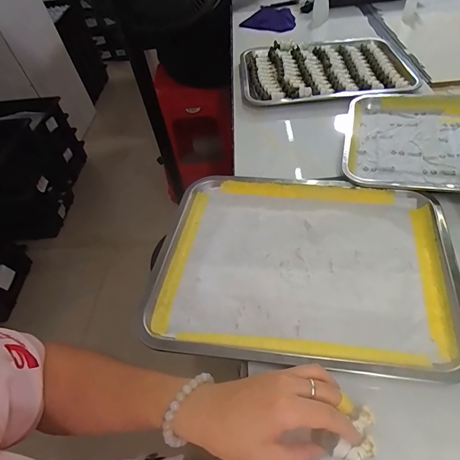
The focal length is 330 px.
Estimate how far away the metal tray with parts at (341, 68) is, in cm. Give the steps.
Opposite edges: (240, 84), (410, 67)
Real size ≈ 36.2 cm
Apparent size = √((410 − 240)² + (84 − 67)²) = 171 px
Distance = focal length × real size ÷ apparent size = 330 × 36.2 ÷ 171 = 69.9 cm
